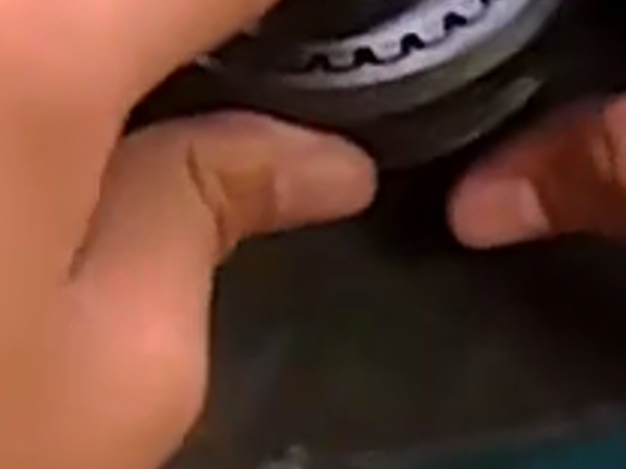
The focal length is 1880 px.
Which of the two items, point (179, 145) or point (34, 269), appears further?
point (179, 145)

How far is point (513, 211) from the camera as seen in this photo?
297 mm

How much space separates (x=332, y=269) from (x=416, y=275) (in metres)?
0.014

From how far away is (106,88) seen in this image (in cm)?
22.8

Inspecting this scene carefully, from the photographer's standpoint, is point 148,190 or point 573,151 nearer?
point 148,190

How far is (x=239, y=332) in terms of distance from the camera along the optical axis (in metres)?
0.303

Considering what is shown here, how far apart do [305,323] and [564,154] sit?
50 millimetres

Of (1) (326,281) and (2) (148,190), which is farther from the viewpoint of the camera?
(1) (326,281)

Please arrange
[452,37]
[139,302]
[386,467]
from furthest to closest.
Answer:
[386,467] > [452,37] > [139,302]

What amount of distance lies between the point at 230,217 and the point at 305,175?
0.013m

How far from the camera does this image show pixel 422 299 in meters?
0.307

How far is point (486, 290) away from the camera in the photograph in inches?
12.08

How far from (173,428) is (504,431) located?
7.9 centimetres

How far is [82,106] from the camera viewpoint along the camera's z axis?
0.740ft

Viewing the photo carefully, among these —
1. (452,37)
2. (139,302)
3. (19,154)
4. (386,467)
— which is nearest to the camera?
(19,154)

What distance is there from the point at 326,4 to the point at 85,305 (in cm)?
7.6

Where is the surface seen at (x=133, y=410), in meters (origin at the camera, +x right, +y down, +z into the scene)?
(-0.023, 0.022, 0.239)

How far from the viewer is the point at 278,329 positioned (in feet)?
0.998

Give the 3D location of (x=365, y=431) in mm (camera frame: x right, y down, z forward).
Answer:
(8, 32, 305)

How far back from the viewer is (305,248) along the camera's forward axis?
1.003 feet

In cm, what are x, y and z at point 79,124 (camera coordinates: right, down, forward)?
(-2.8, -1.3, 22.6)

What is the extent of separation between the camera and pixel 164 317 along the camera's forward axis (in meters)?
0.249

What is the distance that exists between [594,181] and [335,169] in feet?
0.132
